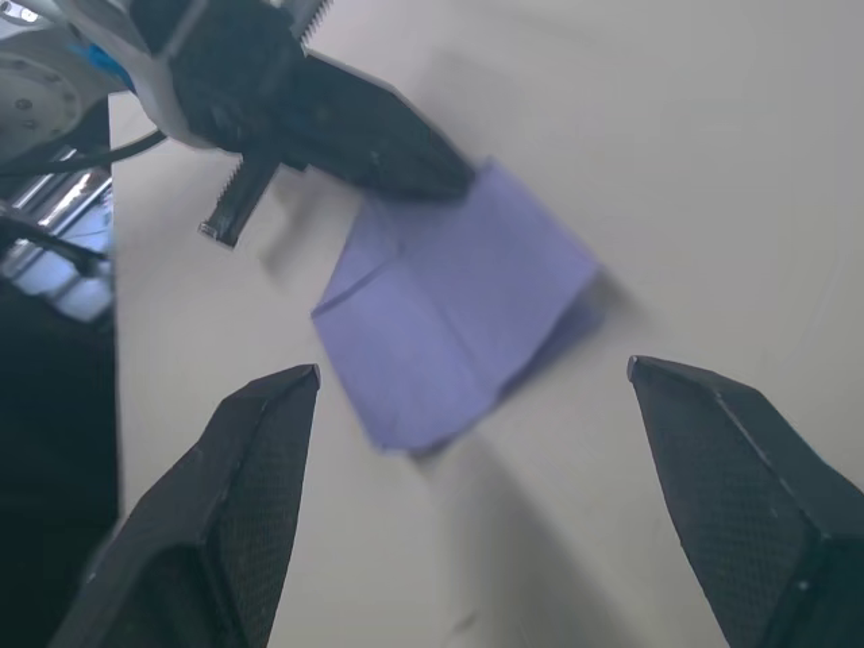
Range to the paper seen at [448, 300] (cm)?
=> It's roughly 16.1 centimetres from the lens.
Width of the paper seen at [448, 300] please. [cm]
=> It measures about 8.3 centimetres.
